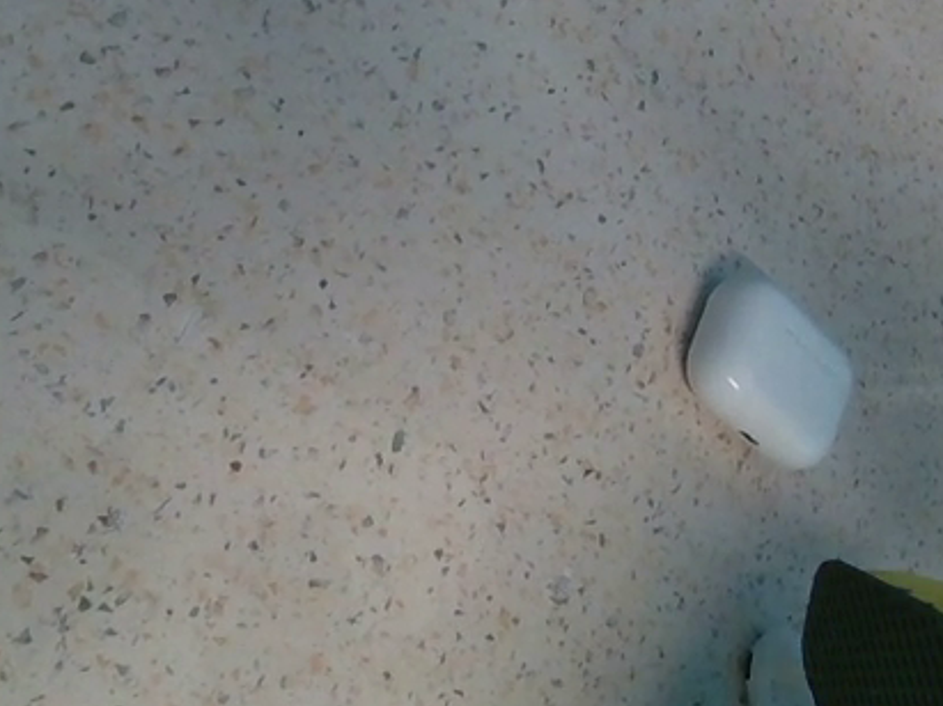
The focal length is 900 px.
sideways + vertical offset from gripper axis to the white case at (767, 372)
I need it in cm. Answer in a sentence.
It's 11 centimeters right and 7 centimeters down in the gripper's frame.
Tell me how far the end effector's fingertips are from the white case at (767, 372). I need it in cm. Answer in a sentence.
The white case at (767, 372) lies roughly 20 centimeters from the fingertips.
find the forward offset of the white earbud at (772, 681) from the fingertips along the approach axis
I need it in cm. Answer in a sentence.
Looking down the gripper's axis, the fingertips are behind the white earbud at (772, 681) by 12 centimeters.
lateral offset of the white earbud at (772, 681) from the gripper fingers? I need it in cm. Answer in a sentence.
Seen from the wrist camera, the white earbud at (772, 681) is offset from the fingertips by 12 centimeters right.
